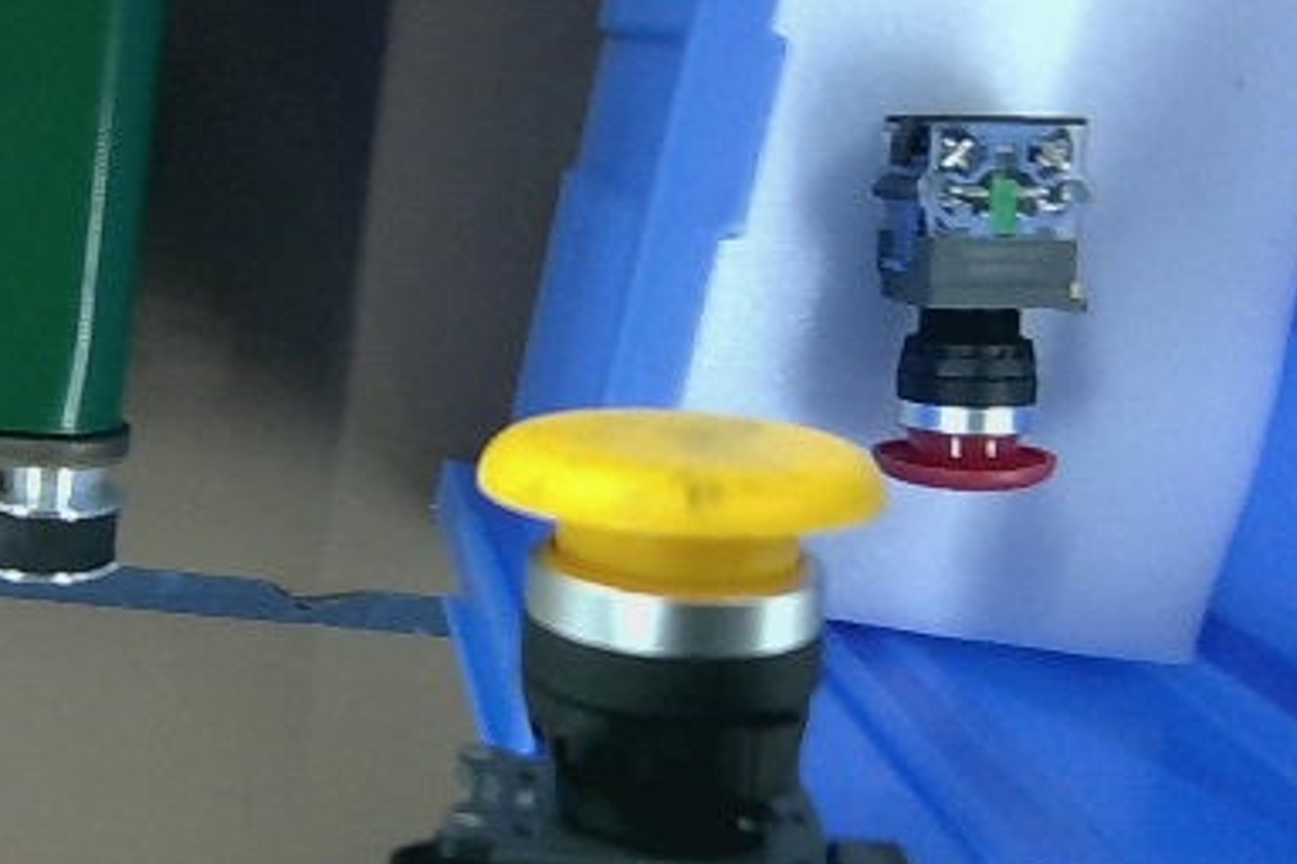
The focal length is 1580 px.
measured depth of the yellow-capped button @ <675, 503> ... 15 centimetres
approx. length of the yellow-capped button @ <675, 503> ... 4 centimetres
